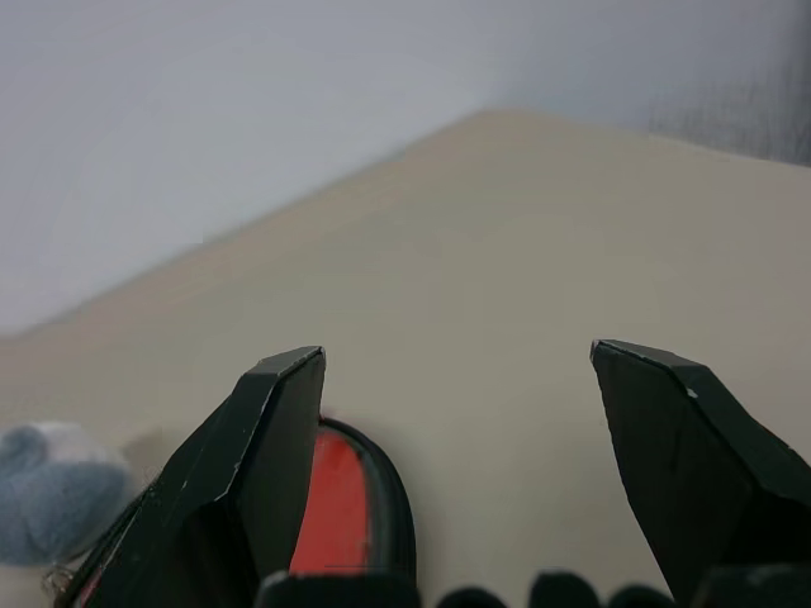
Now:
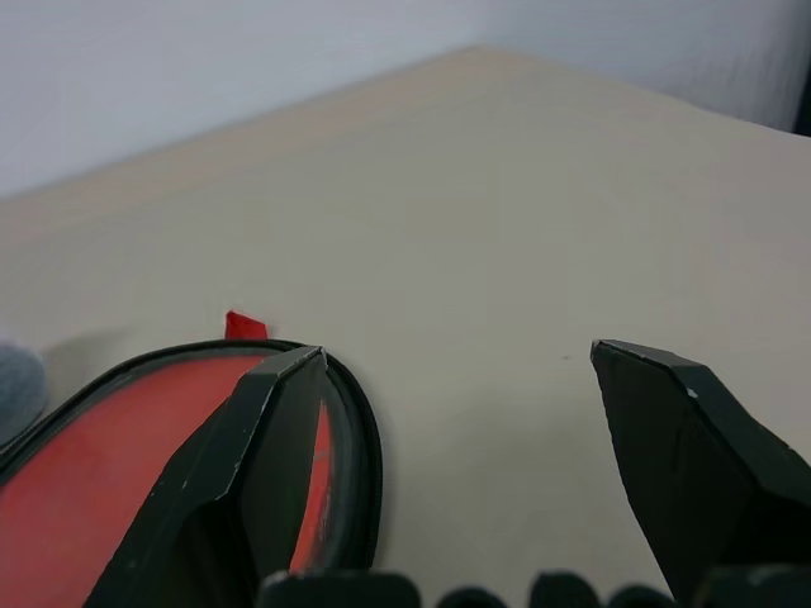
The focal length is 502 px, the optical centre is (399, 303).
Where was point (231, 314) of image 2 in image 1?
hidden
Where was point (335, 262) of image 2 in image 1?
[370, 338]
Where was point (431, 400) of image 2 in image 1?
[466, 467]
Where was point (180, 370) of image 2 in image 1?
hidden
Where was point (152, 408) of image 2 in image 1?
hidden
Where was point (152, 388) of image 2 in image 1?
hidden
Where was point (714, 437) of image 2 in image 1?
on the gripper
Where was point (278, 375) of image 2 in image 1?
on the gripper
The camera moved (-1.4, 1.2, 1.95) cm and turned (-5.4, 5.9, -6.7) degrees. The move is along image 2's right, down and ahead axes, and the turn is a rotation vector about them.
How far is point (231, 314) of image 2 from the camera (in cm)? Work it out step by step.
In image 1: hidden, so can't triangulate
Depth by eye ≈ 26.7 cm
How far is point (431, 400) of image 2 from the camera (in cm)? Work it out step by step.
In image 1: (466, 467)
Lens distortion: small
Corrected for the turn = (466, 467) rotated by (5.4, -5.9, 6.7) degrees = (397, 419)
Parallax in x = 397 - 431 = -34 px
Pixels from centre = 397 - 399 = -2 px
Depth = (focal length × move right - pixels from centre × move ahead) / parallax = (502 × (-1.4) - (-2) × 1.95) / (-34) = (-702.8 - (-3.9)) / (-34) = -698.9 / (-34) = 20.6 cm
